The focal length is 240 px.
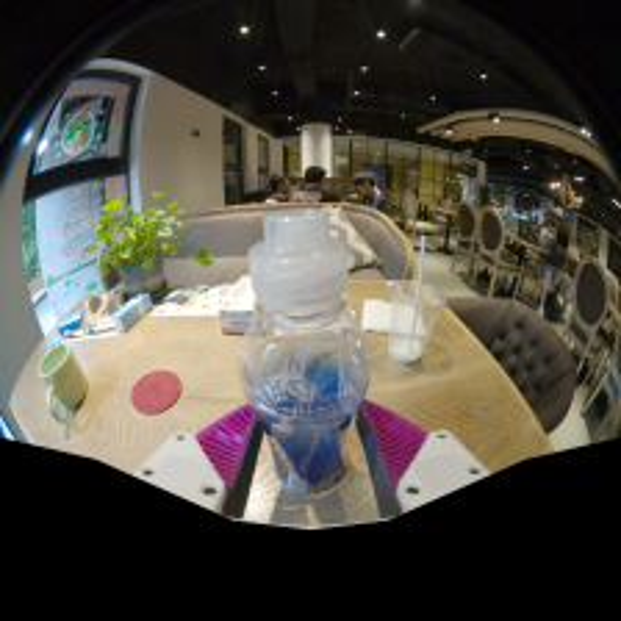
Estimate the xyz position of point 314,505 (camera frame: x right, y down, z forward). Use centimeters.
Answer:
(0.3, 19.0, 17.5)

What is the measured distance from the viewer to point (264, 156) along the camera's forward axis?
15.987ft

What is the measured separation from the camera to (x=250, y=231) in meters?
1.409

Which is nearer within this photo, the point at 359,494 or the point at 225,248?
the point at 359,494

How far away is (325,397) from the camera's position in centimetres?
9.4

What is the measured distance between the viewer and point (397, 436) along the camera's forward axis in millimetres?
98

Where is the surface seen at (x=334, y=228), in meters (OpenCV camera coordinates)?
(0.120, -0.439, 1.270)

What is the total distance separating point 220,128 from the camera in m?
2.558

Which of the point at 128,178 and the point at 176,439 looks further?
the point at 128,178

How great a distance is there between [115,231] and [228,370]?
0.478m

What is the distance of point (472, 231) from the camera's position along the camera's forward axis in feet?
7.437

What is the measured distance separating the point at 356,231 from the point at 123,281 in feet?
3.856

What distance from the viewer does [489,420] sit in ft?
0.784

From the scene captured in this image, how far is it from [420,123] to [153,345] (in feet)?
21.414

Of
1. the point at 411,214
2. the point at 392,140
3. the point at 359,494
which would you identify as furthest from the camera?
the point at 392,140

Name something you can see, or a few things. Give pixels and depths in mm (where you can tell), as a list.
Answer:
- pale green mug (62, 381)
- green potted plant (131, 245): 439 mm
- round red coaster (156, 392): 291 mm
- clear plastic water bottle (303, 347)
- clear glass (408, 328)
- grey upholstered chair (528, 350)

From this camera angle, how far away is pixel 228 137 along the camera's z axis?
3.069 meters

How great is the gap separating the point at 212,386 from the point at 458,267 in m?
3.638
